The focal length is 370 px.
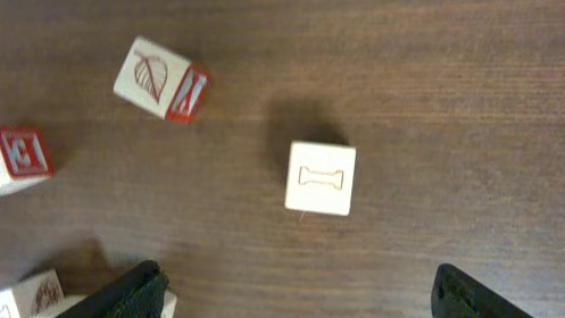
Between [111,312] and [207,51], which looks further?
[207,51]

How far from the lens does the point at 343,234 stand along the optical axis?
0.658ft

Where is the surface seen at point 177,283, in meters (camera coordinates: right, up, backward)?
(-0.059, -0.071, -0.215)

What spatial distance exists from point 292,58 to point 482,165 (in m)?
0.117

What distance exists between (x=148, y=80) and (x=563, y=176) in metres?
0.216

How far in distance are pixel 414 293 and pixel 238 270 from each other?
0.096m

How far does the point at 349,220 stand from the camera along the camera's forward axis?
0.200 metres

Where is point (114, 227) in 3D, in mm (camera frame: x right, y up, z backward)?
(-98, -40, -220)

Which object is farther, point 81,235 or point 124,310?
point 81,235

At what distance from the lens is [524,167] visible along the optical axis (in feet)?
0.612

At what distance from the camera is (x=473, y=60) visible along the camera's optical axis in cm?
18.9

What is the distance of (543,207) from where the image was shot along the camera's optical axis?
0.608 feet

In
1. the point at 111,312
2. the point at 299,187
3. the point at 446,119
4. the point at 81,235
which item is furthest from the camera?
the point at 81,235

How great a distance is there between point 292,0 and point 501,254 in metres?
0.177

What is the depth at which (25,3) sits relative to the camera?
0.228m

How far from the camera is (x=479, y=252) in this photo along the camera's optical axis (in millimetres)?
190

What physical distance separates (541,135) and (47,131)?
280mm

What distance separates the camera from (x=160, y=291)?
9.8 centimetres

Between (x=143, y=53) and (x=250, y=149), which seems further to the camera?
(x=250, y=149)

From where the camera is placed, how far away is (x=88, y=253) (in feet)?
0.730

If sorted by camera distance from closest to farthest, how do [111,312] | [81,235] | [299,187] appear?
[111,312]
[299,187]
[81,235]

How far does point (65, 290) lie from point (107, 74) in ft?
0.428

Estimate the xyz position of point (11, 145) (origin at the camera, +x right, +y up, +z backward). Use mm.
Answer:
(-145, 7, -201)
